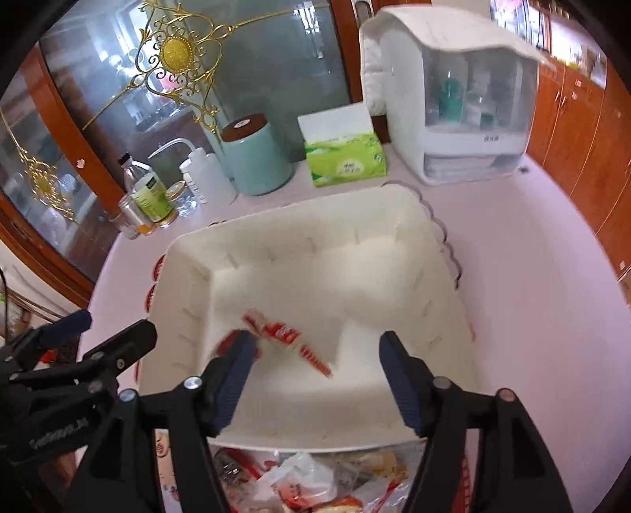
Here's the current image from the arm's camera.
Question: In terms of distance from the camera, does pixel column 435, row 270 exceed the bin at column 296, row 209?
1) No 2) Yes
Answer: 1

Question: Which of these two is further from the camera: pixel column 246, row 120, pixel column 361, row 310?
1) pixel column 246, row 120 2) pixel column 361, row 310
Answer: 1

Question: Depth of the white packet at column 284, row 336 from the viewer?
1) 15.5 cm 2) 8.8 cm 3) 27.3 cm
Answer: 3

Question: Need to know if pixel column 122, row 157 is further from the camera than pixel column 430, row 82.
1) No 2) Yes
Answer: 2

